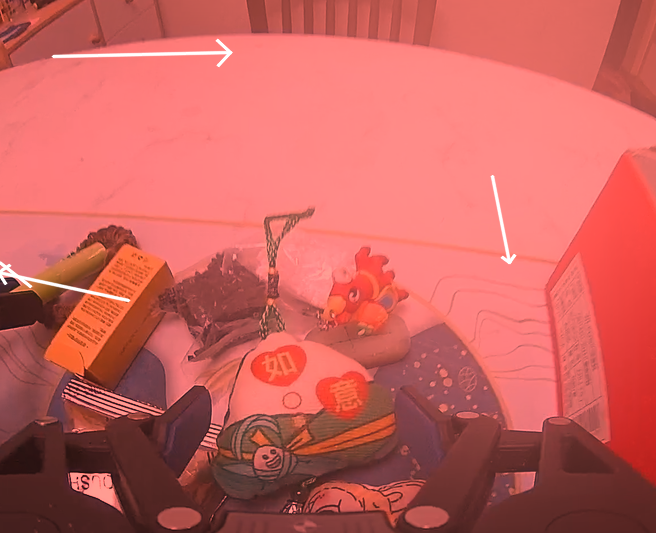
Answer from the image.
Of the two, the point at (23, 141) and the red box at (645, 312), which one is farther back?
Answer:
The point at (23, 141)
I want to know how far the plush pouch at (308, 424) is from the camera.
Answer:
About 147 mm
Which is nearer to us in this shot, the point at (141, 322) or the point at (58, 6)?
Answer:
The point at (141, 322)
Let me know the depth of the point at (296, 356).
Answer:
About 164 mm
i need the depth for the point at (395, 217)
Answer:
About 268 mm
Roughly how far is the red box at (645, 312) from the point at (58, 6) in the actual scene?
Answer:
About 987 mm
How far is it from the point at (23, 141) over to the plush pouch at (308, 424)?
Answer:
About 409 mm
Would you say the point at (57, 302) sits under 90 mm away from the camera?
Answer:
Nope
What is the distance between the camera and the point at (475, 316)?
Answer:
About 225 mm
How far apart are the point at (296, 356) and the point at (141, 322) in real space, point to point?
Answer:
About 91 mm
